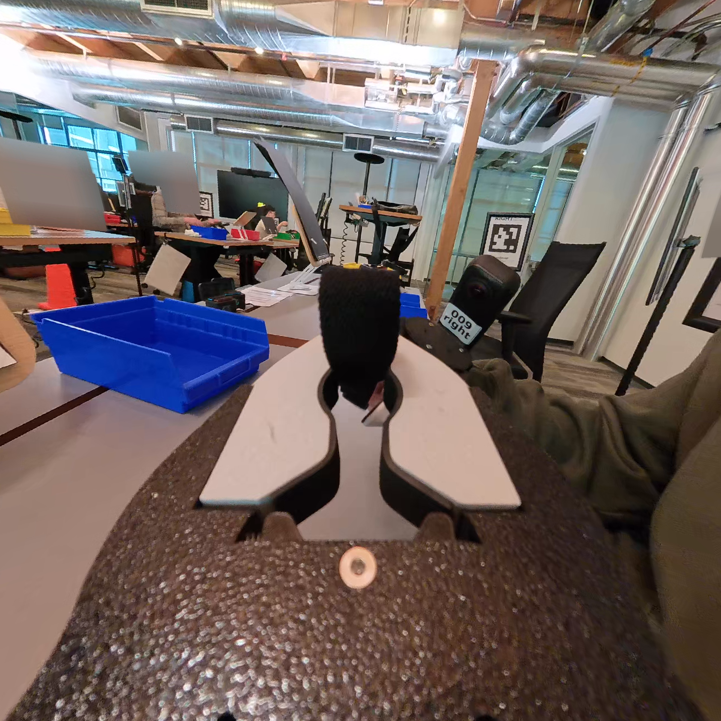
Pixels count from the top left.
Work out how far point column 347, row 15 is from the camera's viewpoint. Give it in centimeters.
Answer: 273.7
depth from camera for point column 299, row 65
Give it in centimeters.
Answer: 429.8
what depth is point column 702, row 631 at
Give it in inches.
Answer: 7.8
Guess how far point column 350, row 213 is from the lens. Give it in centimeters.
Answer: 279.9
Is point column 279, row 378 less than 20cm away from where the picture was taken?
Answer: Yep
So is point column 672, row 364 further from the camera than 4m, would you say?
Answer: Nope
